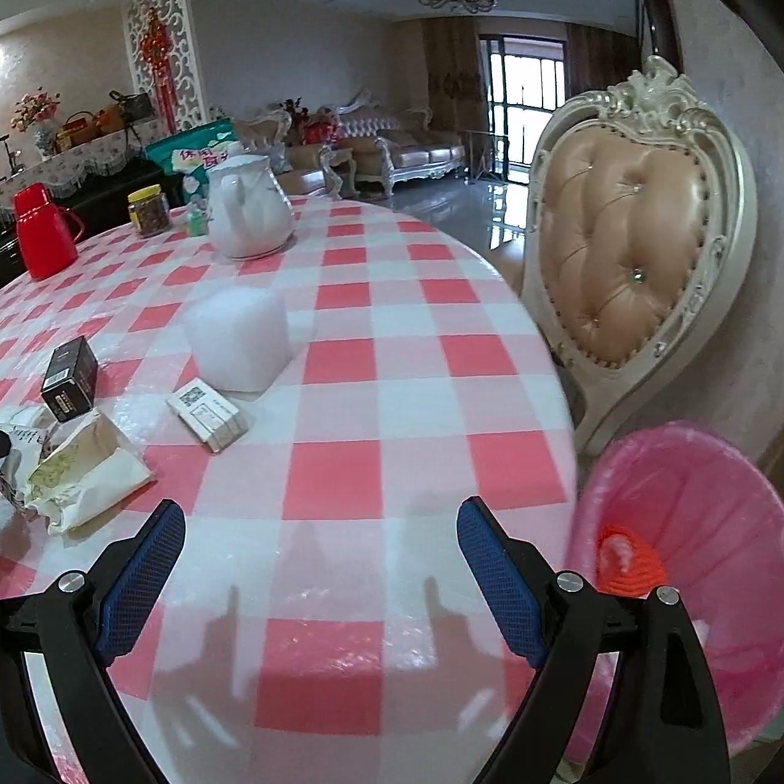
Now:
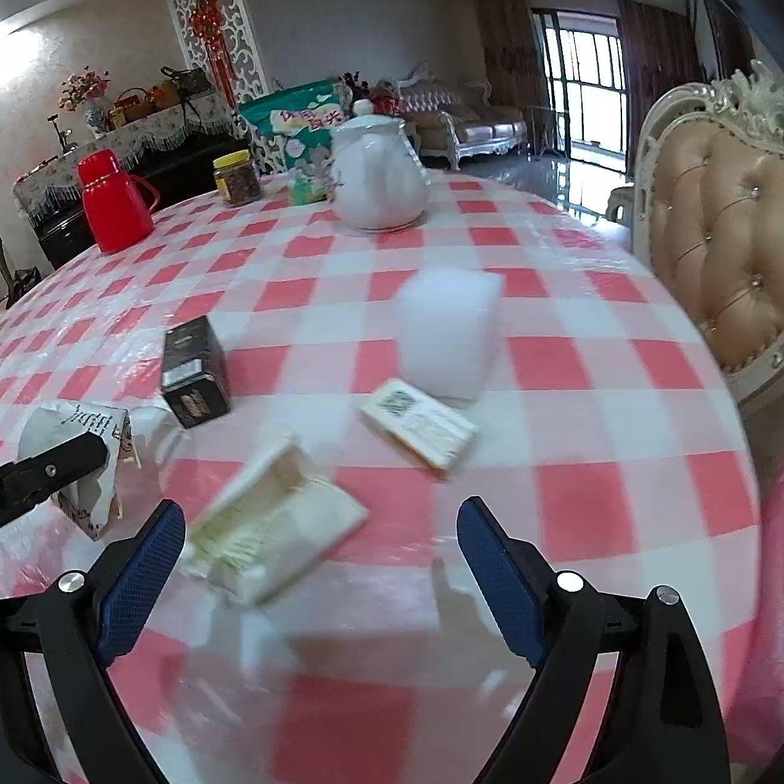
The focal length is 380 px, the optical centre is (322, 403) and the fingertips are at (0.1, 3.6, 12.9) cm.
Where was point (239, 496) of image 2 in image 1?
[61, 455]
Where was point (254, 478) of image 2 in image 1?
[70, 444]
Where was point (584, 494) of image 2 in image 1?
[333, 466]
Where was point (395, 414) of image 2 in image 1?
[188, 404]
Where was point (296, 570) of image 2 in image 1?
[99, 511]
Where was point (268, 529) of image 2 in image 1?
[82, 481]
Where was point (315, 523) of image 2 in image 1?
[113, 478]
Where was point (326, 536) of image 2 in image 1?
[119, 488]
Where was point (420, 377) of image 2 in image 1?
[212, 377]
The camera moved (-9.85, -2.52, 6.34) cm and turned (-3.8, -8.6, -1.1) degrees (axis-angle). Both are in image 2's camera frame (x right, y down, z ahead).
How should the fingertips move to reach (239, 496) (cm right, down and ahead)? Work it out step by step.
Match in image 1: (61, 455)
Lens distortion: too large to triangulate
Depth: about 16.5 cm
Right of the camera: about -3.8 cm
Down from the camera: about 4.2 cm
From the fingertips = (right, down, depth) - fingertips = (-3.8, 4.2, 16.5) - (0.1, 3.6, 12.9) = (-3.9, 0.6, 3.6) cm
Between the fingers? no
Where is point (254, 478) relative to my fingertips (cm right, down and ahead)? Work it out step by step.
Match in image 1: (70, 444)
Lens distortion: too large to triangulate
Depth: about 16.6 cm
Right of the camera: about -3.1 cm
Down from the camera: about 3.4 cm
From the fingertips = (right, down, depth) - fingertips = (-3.1, 3.4, 16.6) - (0.1, 3.6, 12.9) = (-3.2, -0.2, 3.7) cm
Between the fingers? no
